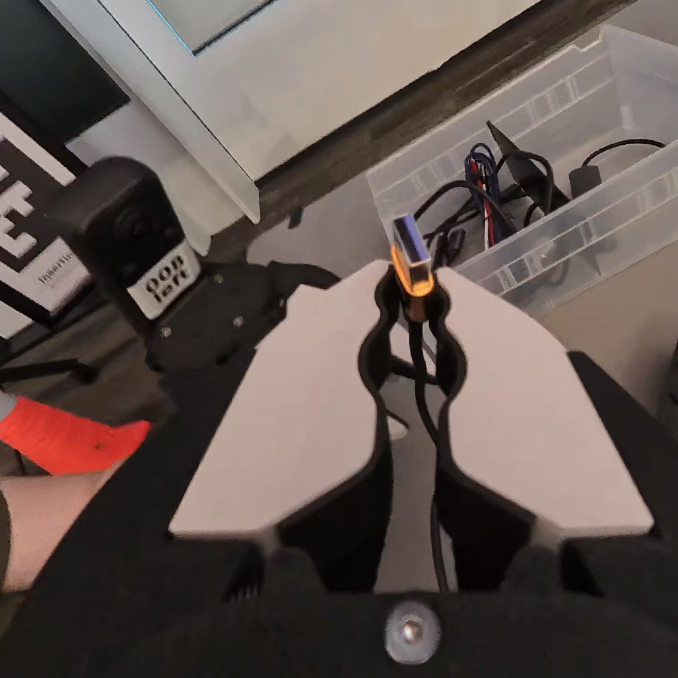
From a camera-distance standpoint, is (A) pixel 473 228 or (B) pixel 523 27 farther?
(B) pixel 523 27

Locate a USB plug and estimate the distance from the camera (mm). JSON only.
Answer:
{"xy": [413, 268], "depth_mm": 112}

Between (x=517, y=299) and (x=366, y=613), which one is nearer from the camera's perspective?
(x=366, y=613)

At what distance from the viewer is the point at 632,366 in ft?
1.04

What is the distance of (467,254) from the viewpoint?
1.605 ft

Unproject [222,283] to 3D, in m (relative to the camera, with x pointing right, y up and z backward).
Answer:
(-0.060, 0.032, -0.276)

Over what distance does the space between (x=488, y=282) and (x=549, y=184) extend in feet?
0.31

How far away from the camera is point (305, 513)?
0.230 ft

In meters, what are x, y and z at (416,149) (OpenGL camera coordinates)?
(0.082, 0.197, -0.475)

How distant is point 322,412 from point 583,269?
0.34 meters

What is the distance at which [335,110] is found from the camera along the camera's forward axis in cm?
273.3

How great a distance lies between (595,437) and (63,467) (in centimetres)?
206.5

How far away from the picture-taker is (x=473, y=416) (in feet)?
0.26

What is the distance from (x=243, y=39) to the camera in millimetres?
2490

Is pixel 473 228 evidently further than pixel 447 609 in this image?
Yes

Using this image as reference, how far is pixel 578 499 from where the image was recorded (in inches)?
2.56

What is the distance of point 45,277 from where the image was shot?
88.9cm

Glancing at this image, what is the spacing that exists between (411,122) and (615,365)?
2440mm
